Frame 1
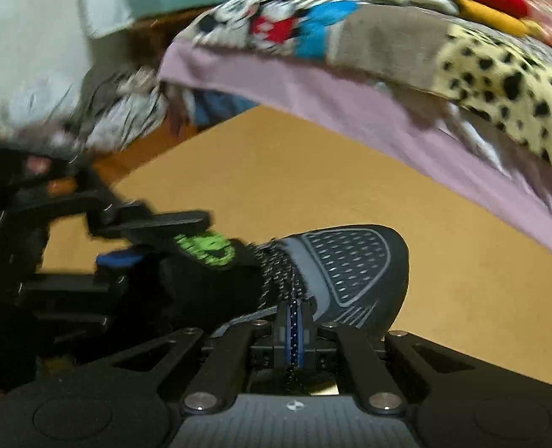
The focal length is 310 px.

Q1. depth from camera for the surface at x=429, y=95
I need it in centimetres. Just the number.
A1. 41.0

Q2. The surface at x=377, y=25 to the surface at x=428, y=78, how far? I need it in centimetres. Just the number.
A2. 12.4

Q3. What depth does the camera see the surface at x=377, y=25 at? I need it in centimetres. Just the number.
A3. 41.1

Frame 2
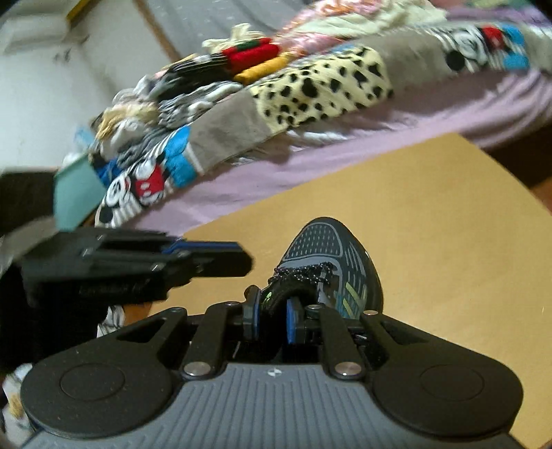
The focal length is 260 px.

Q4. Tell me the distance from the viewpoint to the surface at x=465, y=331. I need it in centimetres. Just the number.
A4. 16.9

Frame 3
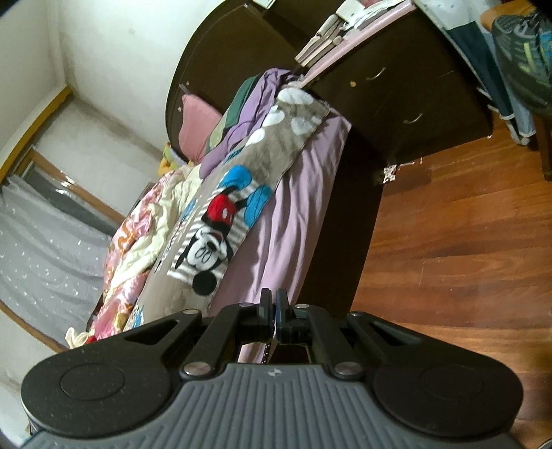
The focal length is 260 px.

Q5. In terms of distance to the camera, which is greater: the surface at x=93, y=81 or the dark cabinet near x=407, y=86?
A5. surface at x=93, y=81

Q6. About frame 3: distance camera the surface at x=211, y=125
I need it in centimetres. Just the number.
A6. 132.1

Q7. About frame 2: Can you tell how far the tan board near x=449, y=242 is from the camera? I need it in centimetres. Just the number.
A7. 24.5

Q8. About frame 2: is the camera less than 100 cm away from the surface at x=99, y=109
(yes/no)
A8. No

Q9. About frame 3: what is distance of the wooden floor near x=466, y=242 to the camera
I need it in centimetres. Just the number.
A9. 51.6

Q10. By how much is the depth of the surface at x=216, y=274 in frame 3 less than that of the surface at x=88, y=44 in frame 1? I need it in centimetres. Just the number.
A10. 52.7

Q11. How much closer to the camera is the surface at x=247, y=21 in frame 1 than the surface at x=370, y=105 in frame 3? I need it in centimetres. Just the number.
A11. 14.6

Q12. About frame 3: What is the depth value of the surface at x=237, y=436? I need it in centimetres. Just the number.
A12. 3.6

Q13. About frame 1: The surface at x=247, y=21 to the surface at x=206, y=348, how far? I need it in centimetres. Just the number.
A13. 65.0

